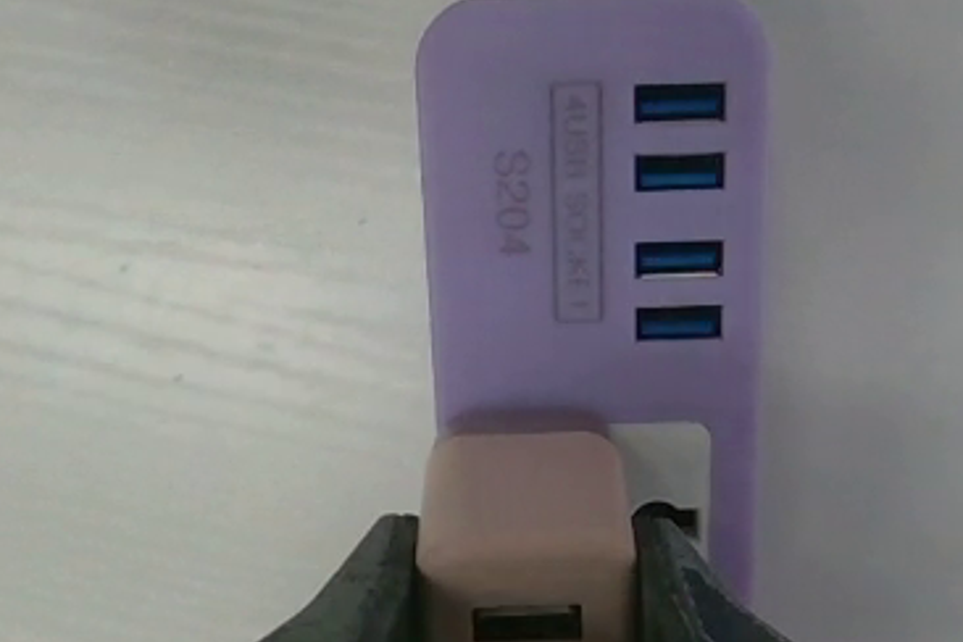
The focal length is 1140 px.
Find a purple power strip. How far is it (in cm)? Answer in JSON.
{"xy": [590, 90], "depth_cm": 15.5}
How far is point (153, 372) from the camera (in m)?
0.208
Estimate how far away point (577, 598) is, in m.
0.128
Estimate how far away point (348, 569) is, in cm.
12.2
